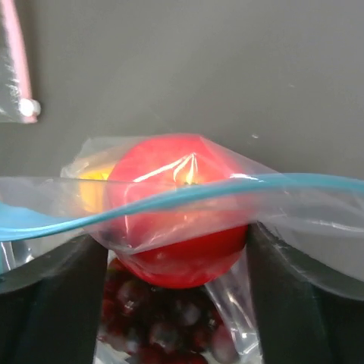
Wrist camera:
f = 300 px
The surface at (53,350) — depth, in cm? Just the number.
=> 7.6
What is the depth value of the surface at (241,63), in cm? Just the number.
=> 23.0
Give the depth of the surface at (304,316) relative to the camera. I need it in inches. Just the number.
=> 2.9
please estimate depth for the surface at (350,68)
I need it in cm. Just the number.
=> 20.5
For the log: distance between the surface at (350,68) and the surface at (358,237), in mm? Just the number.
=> 118
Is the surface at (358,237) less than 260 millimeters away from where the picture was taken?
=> Yep
